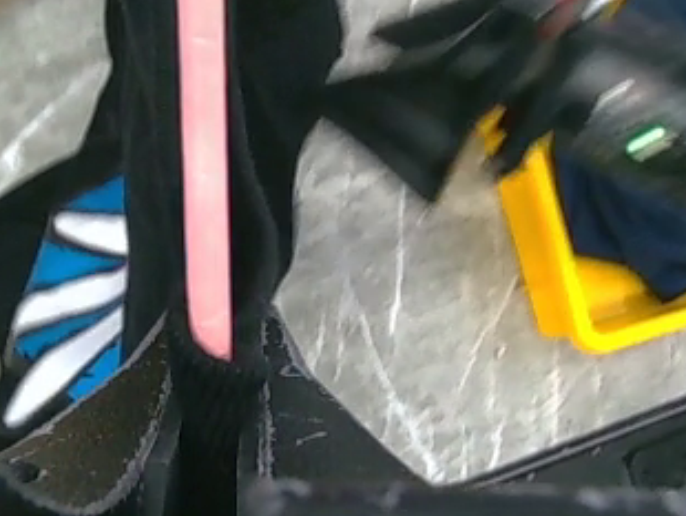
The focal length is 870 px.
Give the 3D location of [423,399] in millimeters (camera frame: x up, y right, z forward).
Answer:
(-92, 52, 577)

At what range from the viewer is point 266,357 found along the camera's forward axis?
111mm

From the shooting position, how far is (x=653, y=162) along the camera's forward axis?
1.165 ft

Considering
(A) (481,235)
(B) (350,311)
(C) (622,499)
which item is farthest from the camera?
(A) (481,235)

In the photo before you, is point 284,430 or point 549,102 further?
point 549,102

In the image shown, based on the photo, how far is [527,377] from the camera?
61.2 cm

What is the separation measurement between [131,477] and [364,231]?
50.9 cm

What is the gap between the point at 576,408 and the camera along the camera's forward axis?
0.625m

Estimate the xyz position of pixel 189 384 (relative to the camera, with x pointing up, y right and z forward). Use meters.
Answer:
(-0.014, -0.018, 0.099)

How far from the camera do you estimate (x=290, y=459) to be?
81mm

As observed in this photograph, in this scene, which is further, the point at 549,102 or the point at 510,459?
the point at 510,459

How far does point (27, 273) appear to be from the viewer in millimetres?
475

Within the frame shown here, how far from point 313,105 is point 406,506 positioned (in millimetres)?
350

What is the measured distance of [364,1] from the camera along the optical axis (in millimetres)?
612

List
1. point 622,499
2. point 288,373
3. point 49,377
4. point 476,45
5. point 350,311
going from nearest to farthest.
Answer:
point 622,499
point 288,373
point 476,45
point 49,377
point 350,311

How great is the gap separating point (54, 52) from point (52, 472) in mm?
488

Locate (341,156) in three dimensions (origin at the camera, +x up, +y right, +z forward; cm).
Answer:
(6.9, -0.1, 58.3)

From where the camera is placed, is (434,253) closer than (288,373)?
No

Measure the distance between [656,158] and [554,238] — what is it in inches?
8.60

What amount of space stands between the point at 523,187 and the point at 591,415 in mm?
171

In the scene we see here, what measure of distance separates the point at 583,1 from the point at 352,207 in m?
0.279

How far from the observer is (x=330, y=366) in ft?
1.815

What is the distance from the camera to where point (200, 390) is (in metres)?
0.098
